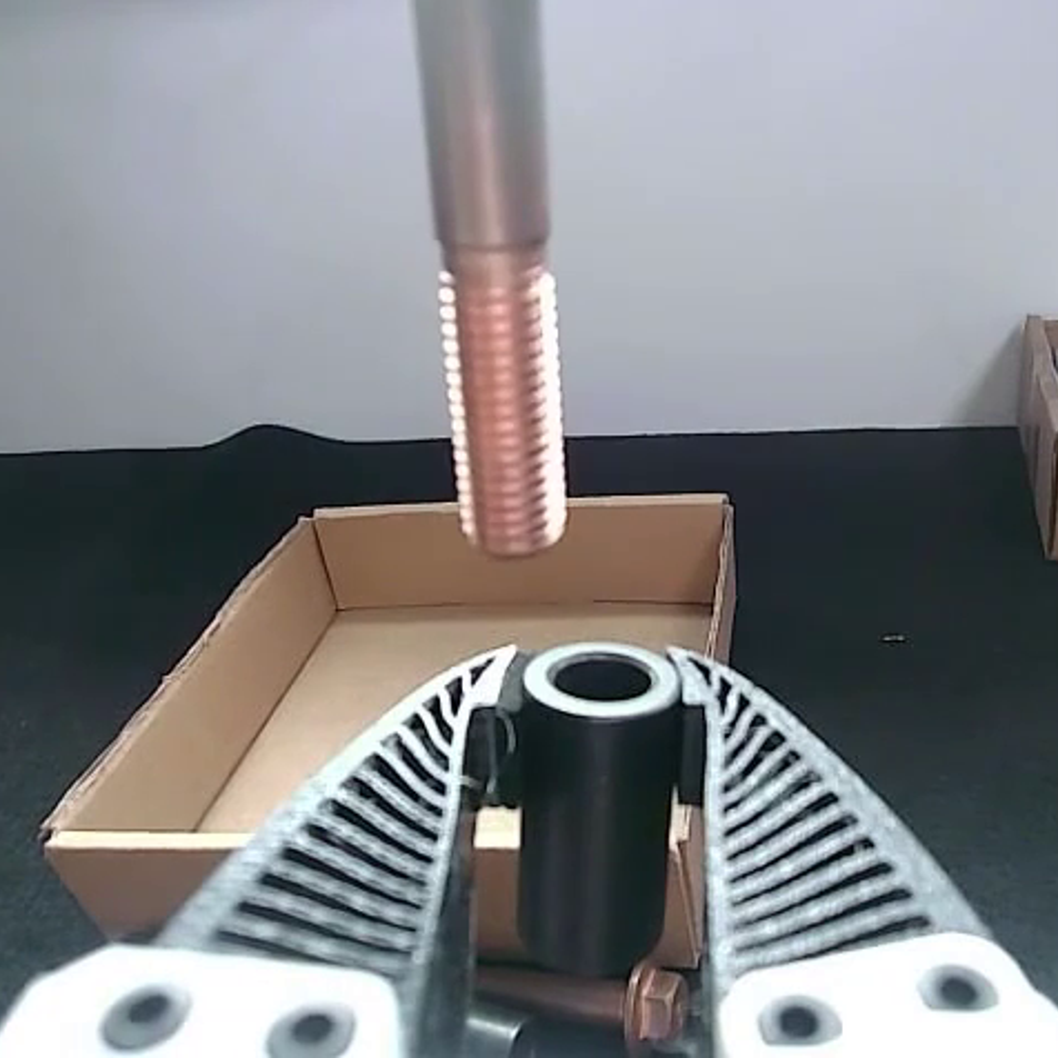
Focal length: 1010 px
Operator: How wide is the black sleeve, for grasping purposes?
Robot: 1.8 centimetres
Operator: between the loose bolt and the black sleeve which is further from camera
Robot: the loose bolt
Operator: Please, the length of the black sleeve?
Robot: 4.2 centimetres
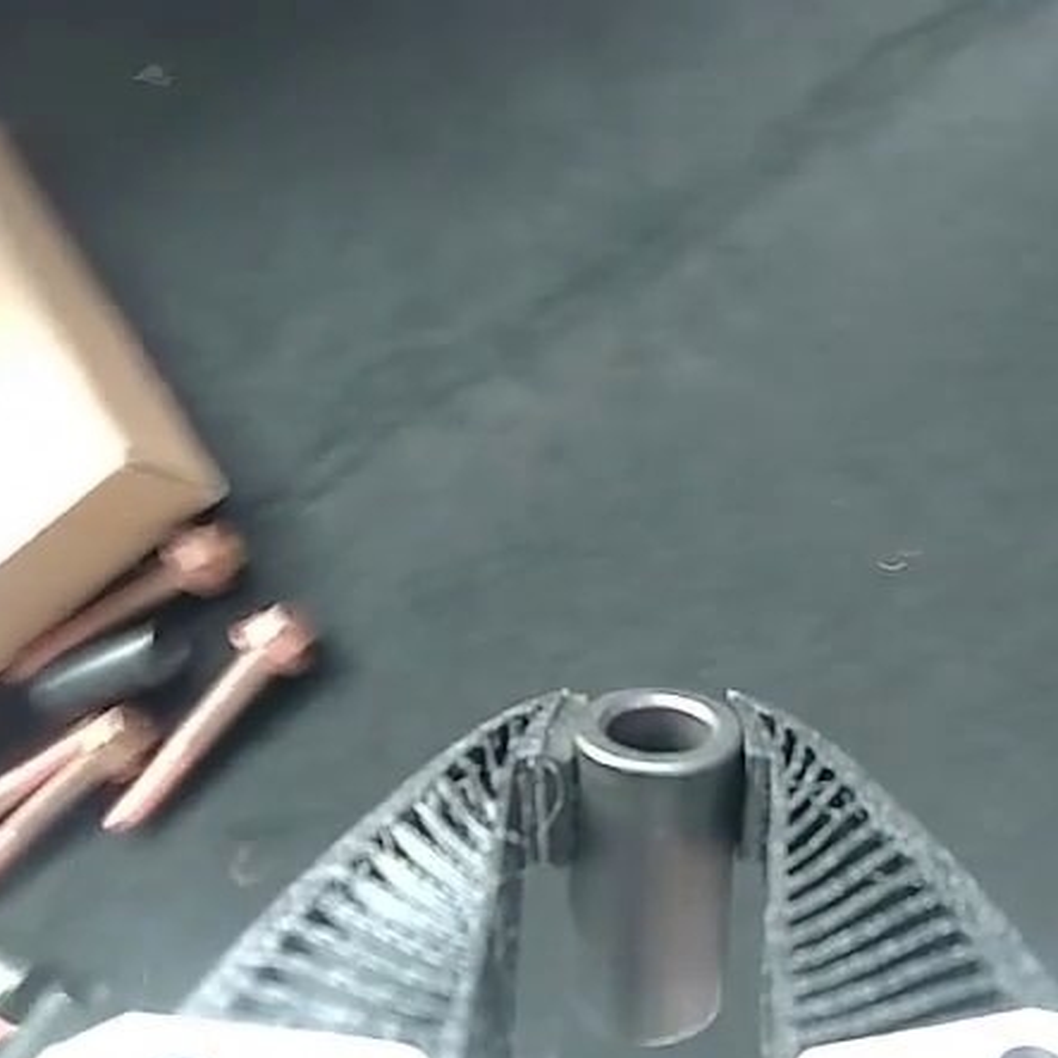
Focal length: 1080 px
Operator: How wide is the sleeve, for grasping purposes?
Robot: 1.9 centimetres
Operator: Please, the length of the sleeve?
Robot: 4.3 centimetres
